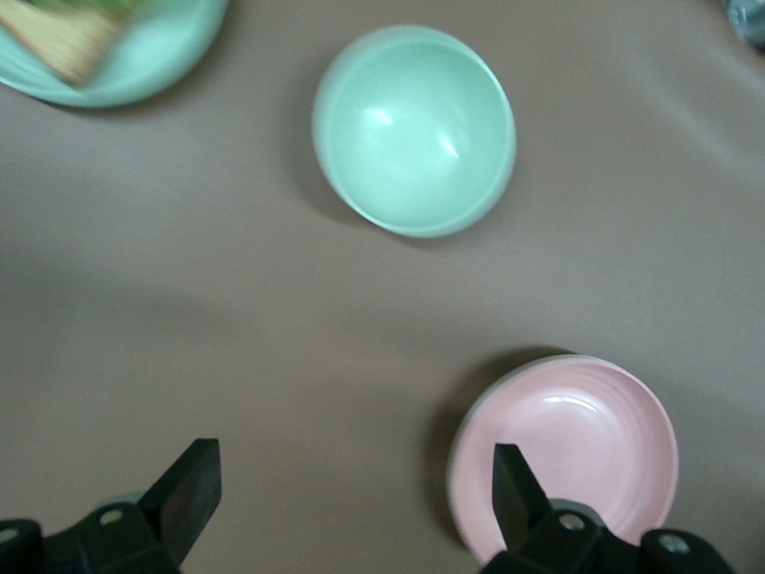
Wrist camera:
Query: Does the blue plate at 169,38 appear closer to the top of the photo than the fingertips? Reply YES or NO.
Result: YES.
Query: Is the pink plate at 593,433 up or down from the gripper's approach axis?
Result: Down.
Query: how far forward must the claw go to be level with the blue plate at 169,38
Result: 18.0 cm.
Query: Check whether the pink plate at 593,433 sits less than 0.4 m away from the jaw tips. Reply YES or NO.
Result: YES.
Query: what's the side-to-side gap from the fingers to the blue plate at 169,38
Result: Left 14.3 cm.
